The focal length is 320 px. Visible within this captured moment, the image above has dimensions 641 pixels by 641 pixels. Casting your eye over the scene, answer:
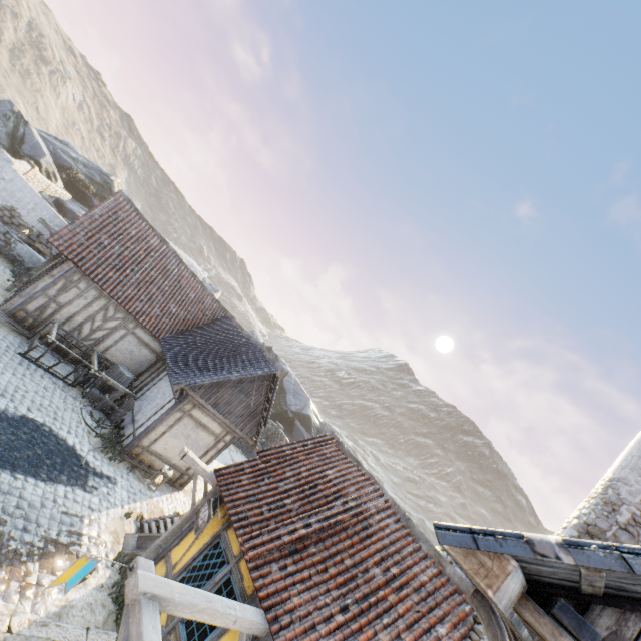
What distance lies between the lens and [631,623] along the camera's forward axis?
1.93 m

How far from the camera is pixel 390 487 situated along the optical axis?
60000 millimetres

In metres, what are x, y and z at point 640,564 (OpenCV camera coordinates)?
(1.65, 1.26, 1.65)

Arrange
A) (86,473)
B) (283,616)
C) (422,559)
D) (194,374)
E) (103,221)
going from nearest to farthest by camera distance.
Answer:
(283,616) → (422,559) → (86,473) → (194,374) → (103,221)

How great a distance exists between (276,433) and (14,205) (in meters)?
21.3

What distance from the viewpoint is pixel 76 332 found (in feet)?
41.7

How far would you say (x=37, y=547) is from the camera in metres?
6.43

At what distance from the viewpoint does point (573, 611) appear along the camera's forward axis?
80.4 inches

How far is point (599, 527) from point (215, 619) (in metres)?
6.75

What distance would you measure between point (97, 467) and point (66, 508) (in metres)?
2.07

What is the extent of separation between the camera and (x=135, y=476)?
35.7 feet

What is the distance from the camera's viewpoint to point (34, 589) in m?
5.83

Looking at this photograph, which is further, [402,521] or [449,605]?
[402,521]

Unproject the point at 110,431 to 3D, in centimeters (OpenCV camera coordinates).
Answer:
(-763, 402, 1165)

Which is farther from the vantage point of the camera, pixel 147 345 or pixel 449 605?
pixel 147 345

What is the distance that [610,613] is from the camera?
1.99 meters

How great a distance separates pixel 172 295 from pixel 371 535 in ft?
43.1

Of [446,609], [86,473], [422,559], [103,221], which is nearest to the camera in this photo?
[446,609]

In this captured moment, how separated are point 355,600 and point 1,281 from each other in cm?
1688

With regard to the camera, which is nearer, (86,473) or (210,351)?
(86,473)

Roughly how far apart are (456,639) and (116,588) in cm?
713

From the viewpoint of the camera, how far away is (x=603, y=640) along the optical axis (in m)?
1.93

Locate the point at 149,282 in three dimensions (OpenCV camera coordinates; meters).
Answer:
(-7.72, -1.70, 14.48)
